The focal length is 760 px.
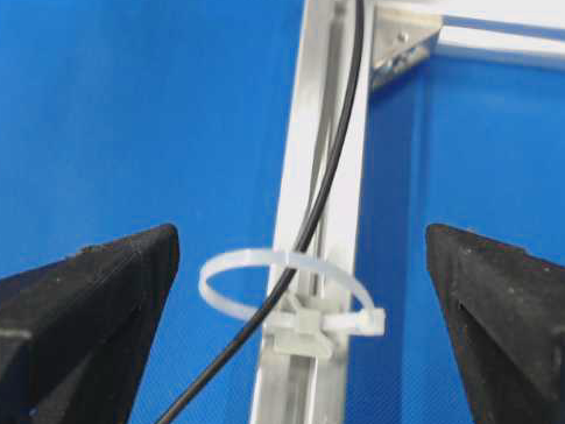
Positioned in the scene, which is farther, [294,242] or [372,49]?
[372,49]

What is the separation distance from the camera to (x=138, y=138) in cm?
30.9

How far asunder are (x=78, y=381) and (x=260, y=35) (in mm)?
241

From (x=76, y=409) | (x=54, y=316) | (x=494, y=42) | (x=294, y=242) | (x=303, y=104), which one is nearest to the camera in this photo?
(x=54, y=316)

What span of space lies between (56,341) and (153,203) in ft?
0.66

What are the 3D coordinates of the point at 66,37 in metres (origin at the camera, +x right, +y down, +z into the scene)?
(-0.093, -0.075, 0.330)

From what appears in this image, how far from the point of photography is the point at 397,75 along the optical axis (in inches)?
12.60

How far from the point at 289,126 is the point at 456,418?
0.397 feet

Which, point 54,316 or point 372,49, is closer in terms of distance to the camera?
point 54,316

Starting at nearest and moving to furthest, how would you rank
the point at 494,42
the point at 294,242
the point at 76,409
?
the point at 76,409
the point at 294,242
the point at 494,42

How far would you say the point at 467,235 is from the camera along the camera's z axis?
0.14 m

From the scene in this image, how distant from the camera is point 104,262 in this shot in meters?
0.12

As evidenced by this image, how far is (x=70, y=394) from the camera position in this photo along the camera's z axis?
0.398 feet

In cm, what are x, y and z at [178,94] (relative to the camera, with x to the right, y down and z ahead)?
(-4.3, -4.9, 31.9)

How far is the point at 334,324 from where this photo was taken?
240 mm

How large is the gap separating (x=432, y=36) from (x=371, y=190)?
0.07 m

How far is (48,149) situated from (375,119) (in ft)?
0.44

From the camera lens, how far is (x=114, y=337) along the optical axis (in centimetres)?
12.8

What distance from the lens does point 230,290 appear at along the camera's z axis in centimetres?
27.9

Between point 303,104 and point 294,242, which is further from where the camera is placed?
point 303,104

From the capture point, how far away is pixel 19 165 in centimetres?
30.0

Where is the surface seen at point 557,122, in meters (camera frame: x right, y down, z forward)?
(0.118, -0.038, 0.321)

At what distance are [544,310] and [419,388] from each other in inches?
6.79
